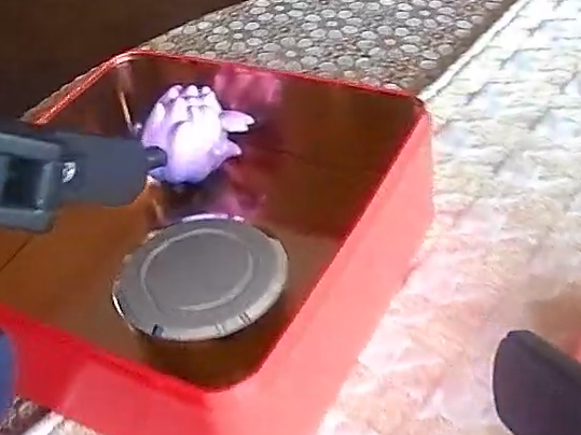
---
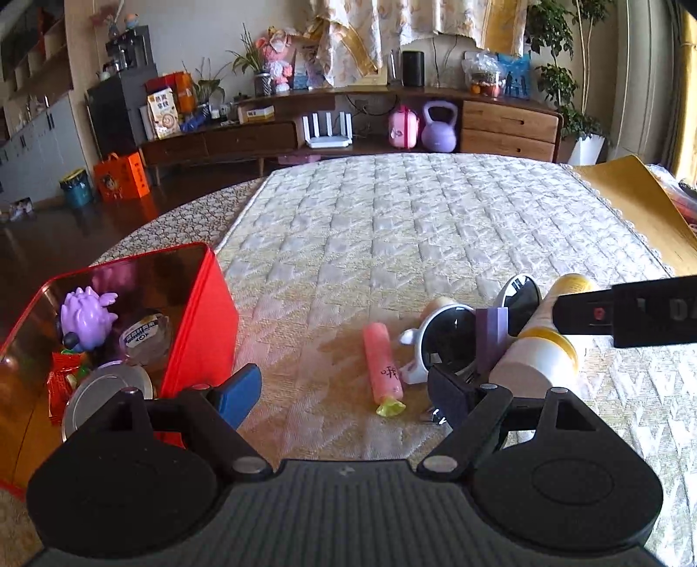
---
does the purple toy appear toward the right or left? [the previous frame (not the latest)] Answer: left
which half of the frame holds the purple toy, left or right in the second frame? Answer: left
